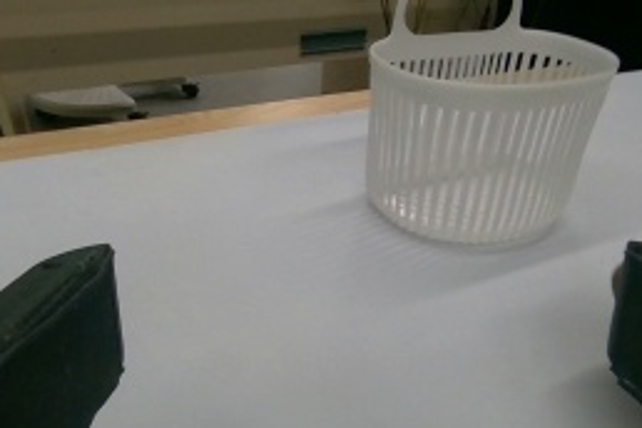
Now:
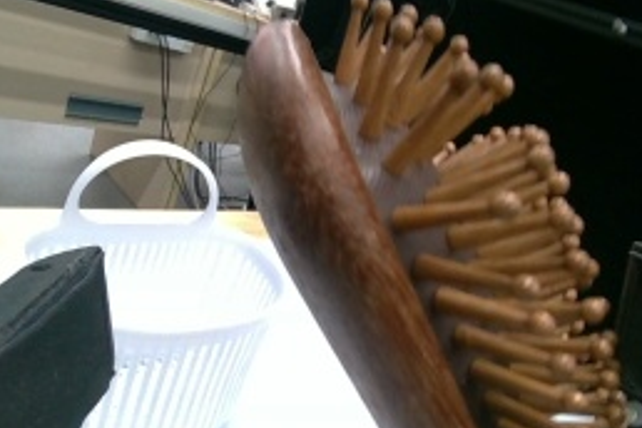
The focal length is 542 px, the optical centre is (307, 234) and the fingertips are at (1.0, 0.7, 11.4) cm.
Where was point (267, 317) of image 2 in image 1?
[611, 75]
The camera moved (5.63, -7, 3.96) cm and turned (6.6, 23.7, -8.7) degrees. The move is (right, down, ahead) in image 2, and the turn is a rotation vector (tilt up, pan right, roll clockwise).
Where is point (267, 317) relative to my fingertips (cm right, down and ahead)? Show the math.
Match in image 1: (611, 75)
Lens distortion: small
With the camera's turn undone = (611, 75) rotated by (-6.6, -23.7, 8.7) degrees = (370, 182)
Disparity in y = 182 − 317 = -135 px
Pixels from centre = 182 − 234 = -52 px
Depth = (focal length × move down − pixels from centre × move ahead) ÷ disparity = (542 × (-7) − (-52) × 3.96) ÷ (-135) = (-3794 − (-205.92)) ÷ (-135) = -3588.08 ÷ (-135) = 26.6 cm
Right of the camera = (x − centre x) × depth ÷ focal length = (267 − 307) × 26.6 ÷ 542 = -2.0 cm
Down from the camera = (y − centre y) × depth ÷ focal length = (317 − 234) × 26.6 ÷ 542 = 4.1 cm
From the fingertips = (right, down, depth) − fingertips = (-2.0, 4.1, 26.6) − (1.0, 0.7, 11.4) = (-3.0, 3.4, 15.2) cm
Would the fingertips close on that exact spot? no
